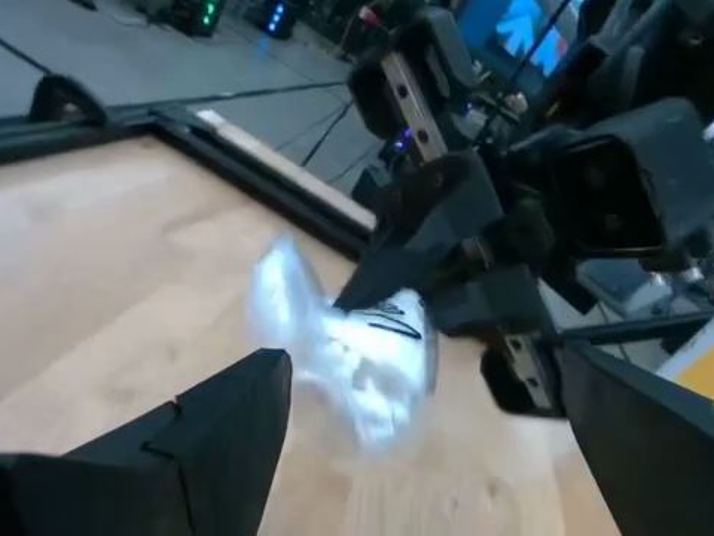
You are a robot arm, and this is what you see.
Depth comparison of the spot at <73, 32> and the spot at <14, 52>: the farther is the spot at <73, 32>.
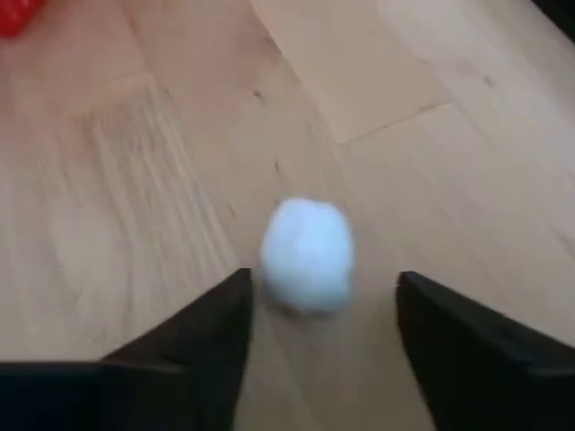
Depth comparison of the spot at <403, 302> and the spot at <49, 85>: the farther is the spot at <49, 85>.
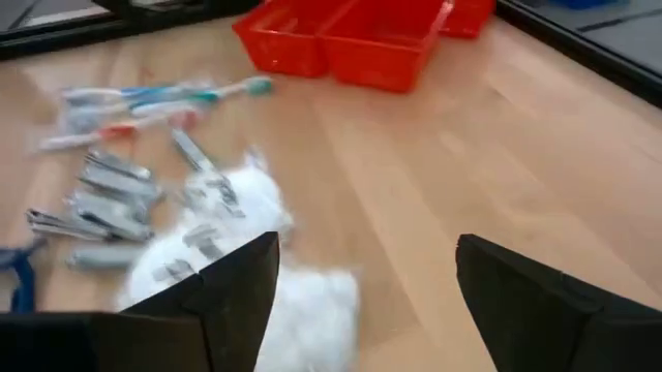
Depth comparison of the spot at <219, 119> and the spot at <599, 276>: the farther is the spot at <219, 119>.
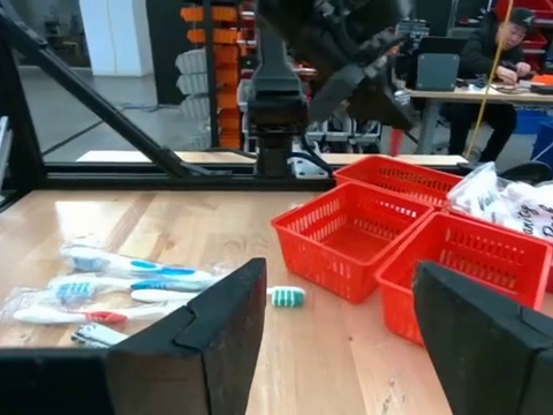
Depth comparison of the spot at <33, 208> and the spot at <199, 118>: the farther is the spot at <199, 118>.
